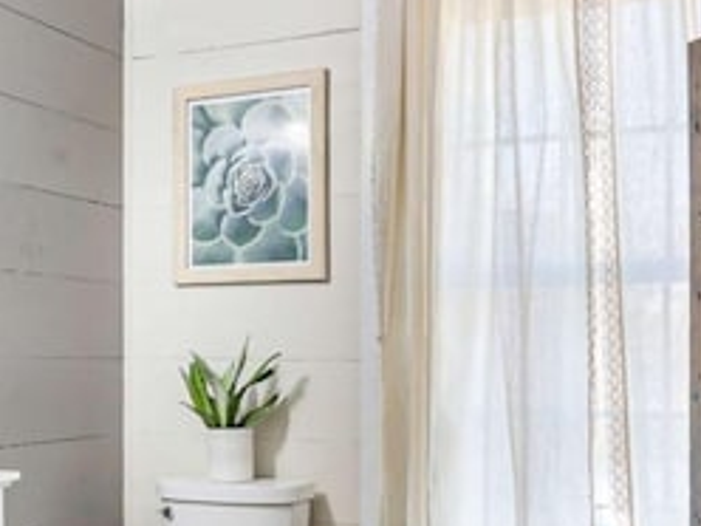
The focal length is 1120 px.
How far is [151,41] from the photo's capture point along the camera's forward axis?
3.44 metres

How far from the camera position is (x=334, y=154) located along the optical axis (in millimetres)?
3217

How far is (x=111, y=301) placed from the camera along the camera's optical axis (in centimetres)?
333

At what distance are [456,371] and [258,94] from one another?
3.30 feet

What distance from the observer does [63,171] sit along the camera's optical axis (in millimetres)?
3113

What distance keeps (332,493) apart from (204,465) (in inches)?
15.7

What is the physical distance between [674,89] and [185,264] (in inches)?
55.0

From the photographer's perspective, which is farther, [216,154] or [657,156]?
[216,154]

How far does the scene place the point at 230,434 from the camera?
308 centimetres

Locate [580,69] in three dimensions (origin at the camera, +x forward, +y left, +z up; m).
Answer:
(2.88, -0.54, 0.46)

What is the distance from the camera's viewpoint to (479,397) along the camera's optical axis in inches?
115

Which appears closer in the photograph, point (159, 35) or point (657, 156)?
point (657, 156)

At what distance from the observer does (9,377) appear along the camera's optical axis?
9.27 feet

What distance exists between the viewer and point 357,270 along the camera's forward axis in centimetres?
316

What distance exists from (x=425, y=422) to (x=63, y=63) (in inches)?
55.8

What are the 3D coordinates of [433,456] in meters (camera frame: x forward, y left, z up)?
(2.91, -0.21, -0.50)

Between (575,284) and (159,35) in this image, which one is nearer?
(575,284)

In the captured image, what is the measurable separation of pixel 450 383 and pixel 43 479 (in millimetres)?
1123

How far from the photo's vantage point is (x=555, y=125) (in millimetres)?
2908

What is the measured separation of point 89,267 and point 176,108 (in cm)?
56

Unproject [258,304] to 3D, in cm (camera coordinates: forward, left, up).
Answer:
(325, 27, -12)
